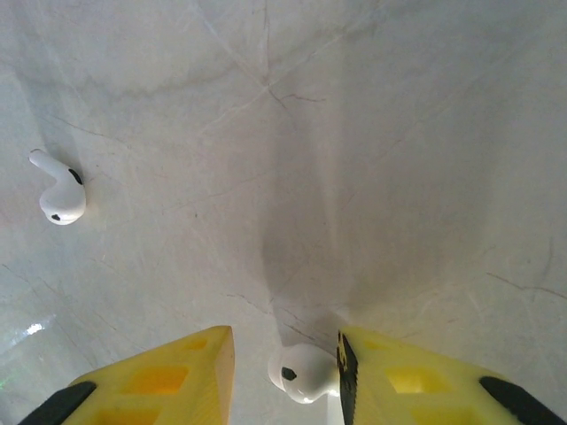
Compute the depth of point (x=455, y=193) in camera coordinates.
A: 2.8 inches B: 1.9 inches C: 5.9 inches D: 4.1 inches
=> A
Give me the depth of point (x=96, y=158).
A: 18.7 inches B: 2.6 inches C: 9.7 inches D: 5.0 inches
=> D
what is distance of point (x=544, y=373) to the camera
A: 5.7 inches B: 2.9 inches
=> B
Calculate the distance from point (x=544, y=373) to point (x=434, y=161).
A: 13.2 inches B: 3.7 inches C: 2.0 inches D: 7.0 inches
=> C
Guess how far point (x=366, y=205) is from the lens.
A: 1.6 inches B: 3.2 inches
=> B
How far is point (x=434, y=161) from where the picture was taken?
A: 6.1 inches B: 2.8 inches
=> B
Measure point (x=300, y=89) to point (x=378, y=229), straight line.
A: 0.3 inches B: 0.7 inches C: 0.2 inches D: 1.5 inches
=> D
